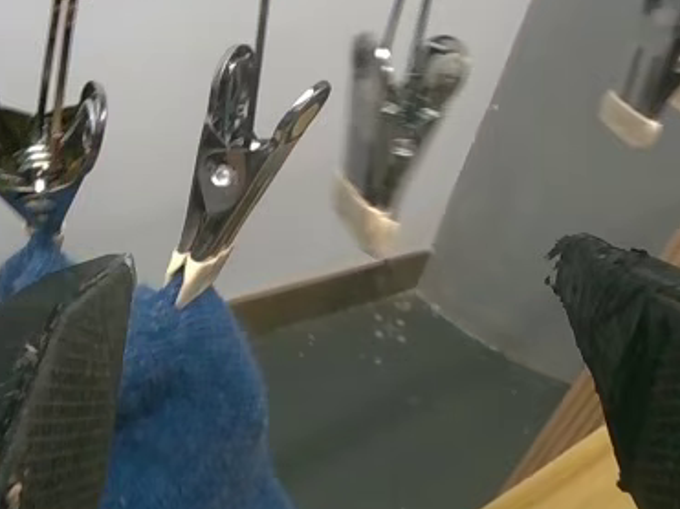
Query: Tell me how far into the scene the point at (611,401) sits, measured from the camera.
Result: 91 millimetres
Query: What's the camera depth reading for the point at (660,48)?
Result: 198 millimetres
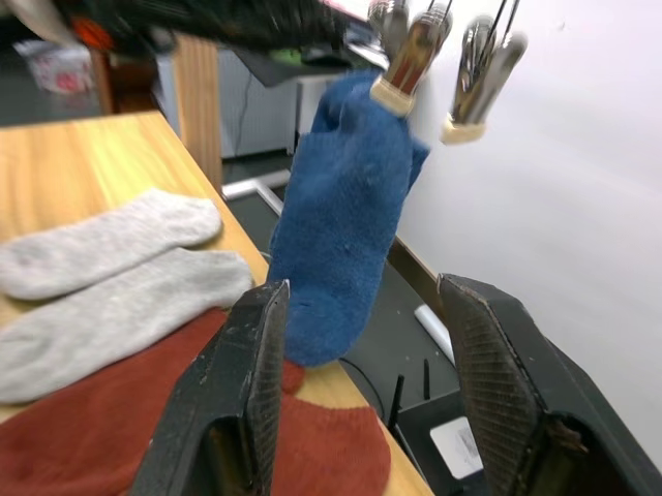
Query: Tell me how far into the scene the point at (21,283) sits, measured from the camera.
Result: 283 millimetres
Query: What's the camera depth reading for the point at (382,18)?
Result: 196 millimetres
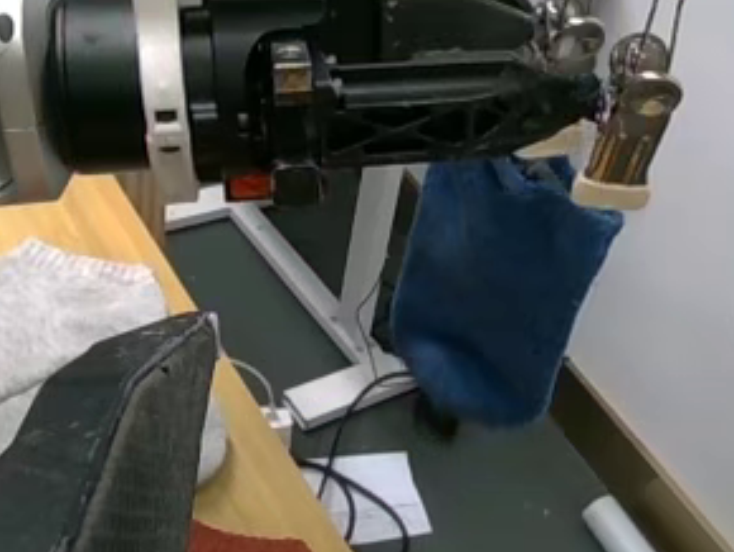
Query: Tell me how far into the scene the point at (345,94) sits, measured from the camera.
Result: 243 millimetres
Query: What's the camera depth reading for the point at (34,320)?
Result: 439 millimetres
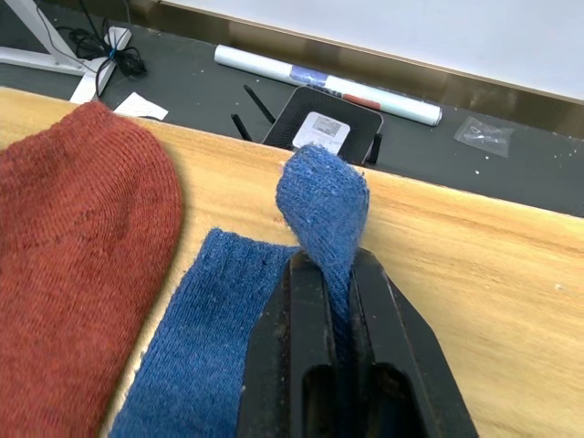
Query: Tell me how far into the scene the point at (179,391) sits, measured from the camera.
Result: 86 millimetres
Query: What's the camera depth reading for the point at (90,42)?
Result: 936 millimetres
